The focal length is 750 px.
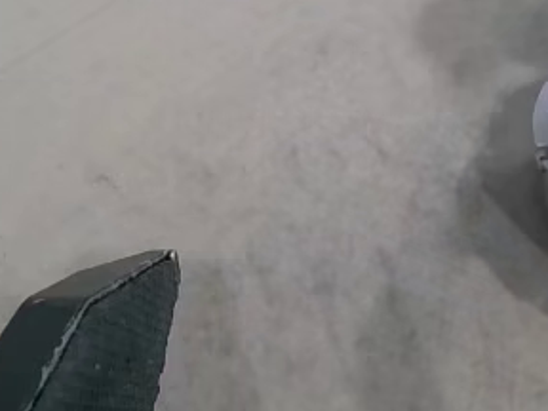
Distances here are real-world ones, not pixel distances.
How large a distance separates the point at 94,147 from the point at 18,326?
21.6cm

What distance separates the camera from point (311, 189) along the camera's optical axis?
254 mm

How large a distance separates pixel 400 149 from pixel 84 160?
0.376ft

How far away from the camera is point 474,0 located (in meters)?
0.304

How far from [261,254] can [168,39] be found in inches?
4.87

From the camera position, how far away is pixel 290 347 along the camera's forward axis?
216 millimetres

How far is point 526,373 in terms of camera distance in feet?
0.644

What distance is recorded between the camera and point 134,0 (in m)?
0.343

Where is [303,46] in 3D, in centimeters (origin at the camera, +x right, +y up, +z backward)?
(1.2, 6.4, -30.3)

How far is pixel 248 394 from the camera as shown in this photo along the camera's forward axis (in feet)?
0.683

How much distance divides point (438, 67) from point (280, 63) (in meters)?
0.062

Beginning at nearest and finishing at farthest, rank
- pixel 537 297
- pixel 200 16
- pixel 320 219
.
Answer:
1. pixel 537 297
2. pixel 320 219
3. pixel 200 16

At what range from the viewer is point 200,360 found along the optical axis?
0.219m

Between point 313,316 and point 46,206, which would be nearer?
point 313,316

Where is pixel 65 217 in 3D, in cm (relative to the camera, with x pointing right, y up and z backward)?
(-7.0, -0.4, -26.6)

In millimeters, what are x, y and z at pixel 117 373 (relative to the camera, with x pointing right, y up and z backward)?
(-17, -18, -83)

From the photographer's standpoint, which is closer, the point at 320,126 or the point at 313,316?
the point at 313,316

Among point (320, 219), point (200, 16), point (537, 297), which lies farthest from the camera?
point (200, 16)

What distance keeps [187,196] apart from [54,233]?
0.046 metres

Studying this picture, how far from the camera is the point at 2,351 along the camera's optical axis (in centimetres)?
7.3

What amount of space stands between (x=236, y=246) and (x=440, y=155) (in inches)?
2.96

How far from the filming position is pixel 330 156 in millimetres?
261
